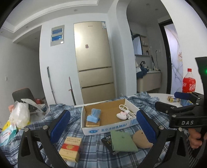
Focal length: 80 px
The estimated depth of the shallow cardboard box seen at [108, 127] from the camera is 10 inches.
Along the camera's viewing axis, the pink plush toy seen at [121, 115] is 12 inches out.
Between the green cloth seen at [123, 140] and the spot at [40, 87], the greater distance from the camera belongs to the spot at [40, 87].
